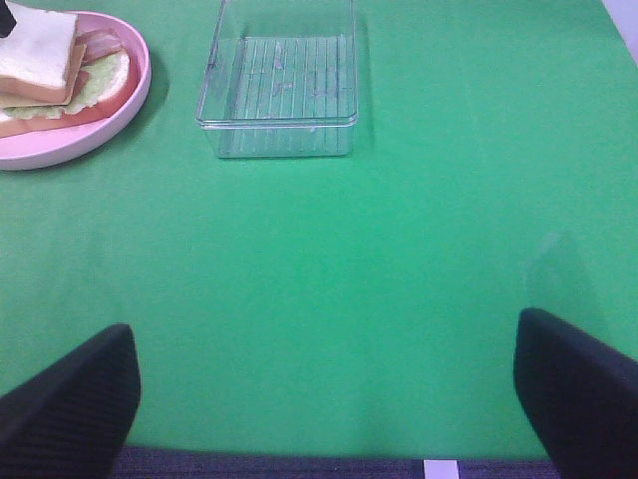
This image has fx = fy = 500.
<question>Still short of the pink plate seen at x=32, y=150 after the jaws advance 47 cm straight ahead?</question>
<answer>no</answer>
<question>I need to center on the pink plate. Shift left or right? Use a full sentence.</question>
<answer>To center on the pink plate, the arm must translate left.</answer>
